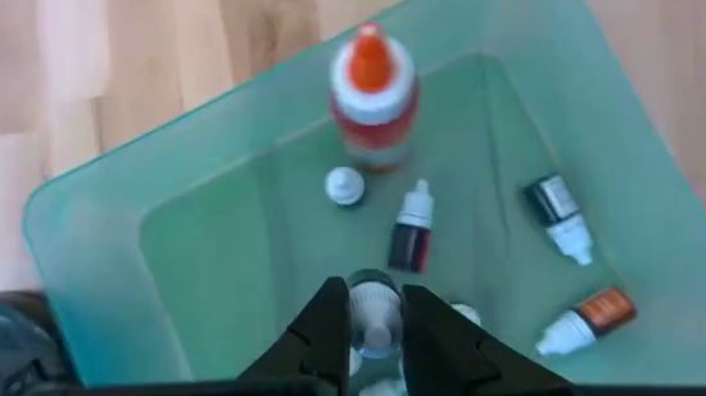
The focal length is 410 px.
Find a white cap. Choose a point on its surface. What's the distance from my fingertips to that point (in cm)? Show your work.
Where the fingertips would meet: at (379, 299), depth ≈ 11.0 cm
White cap: at (344, 180), depth ≈ 22.8 cm
Ahead = object depth - fingertip depth = 22.8 - 11.0 = 11.8 cm
Right of the fingertips ≈ -0.8 cm
Down from the fingertips ≈ -4.5 cm
Distance = sqrt(ahead^2 + right^2 + down^2) = sqrt(11.8^2 + (-0.8)^2 + (-4.5)^2) = 12.7 cm
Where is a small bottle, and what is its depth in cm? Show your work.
Position in the image: (605, 311)
Opposite edges: (539, 351), (628, 298)
Apparent size = sqrt((628 - 539)^2 + (351 - 298)^2) = 104 px
Actual size ≈ 5.1 cm
Distance from the camera = focal length * actual size / apparent size = 410 * 5.1 / 104 = 20.1 cm
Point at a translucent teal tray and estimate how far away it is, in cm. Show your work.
Position in the image: (189, 234)
Opposite edges: (38, 190), (688, 187)
Apparent size = sqrt((688 - 38)^2 + (190 - 187)^2) = 650 px
Actual size ≈ 37.9 cm
Distance from the camera = focal length * actual size / apparent size = 410 * 37.9 / 650 = 23.9 cm
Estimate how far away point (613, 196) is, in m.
0.223
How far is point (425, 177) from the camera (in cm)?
23.3
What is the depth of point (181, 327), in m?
0.241
